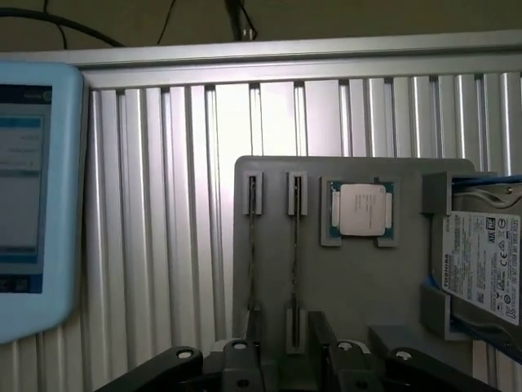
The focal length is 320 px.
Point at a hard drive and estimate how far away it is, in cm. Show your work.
Position in the image: (485, 262)
Edge pixels: (476, 179), (476, 337)
Size in the image = 337 - 179 = 158 px
Physical size ≈ 10.8 cm
Distance from the camera = focal length × physical size / size in the image = 320 × 10.8 / 158 = 21.9 cm
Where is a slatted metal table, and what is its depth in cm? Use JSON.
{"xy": [179, 228], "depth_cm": 28.6}
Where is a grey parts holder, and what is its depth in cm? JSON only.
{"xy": [327, 277], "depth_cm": 27.5}
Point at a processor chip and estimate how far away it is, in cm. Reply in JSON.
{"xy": [364, 210], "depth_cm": 26.2}
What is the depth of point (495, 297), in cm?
19.3
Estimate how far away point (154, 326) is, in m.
0.285
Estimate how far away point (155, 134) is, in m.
0.287
